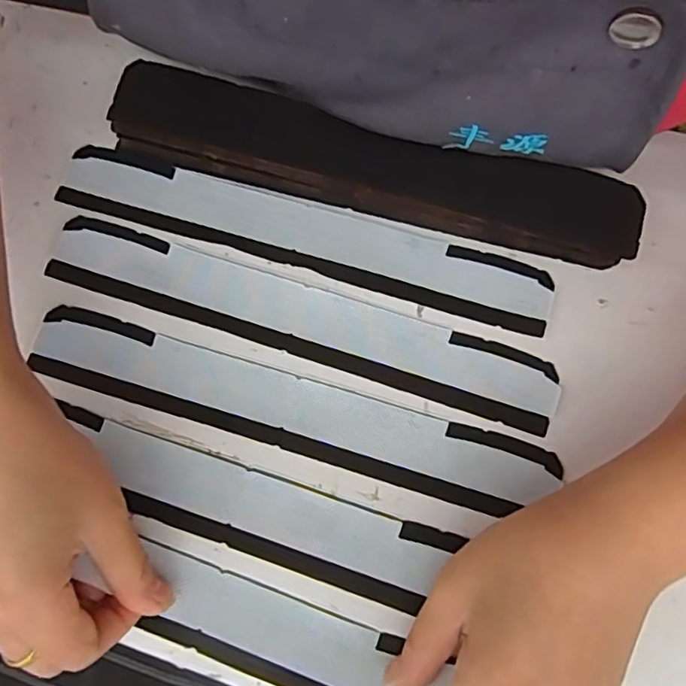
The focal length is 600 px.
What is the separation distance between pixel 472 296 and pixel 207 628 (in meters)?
0.20

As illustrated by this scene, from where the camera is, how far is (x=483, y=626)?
0.681 ft

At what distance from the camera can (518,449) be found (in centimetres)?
28.2

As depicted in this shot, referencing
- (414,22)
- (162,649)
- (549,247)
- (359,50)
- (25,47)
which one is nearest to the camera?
(414,22)

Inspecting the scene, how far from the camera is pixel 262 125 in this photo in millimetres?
290

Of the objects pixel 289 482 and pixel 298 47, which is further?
pixel 289 482

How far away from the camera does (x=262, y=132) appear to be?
0.29 m

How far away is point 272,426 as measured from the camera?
28.7 centimetres

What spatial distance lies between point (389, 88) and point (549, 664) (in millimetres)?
211

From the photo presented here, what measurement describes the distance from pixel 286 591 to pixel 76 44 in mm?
319

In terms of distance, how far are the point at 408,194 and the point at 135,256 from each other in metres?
0.14

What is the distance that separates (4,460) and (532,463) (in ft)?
0.72

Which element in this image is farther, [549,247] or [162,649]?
[549,247]

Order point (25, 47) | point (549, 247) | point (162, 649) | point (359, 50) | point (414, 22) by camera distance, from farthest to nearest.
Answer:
point (25, 47)
point (549, 247)
point (162, 649)
point (359, 50)
point (414, 22)

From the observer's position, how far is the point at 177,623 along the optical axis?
0.862ft

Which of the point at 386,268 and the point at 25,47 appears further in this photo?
the point at 25,47

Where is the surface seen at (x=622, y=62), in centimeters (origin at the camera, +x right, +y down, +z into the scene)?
(9.1, -9.1, 19.4)

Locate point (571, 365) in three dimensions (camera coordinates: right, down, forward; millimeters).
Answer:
(110, 11, 289)

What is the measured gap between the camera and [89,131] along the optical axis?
1.076 feet

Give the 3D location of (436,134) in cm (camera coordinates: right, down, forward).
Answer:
(3.9, -8.7, 25.0)

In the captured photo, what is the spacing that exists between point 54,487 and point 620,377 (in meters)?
0.25

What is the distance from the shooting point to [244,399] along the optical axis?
0.29 metres

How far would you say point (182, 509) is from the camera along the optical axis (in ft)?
0.90
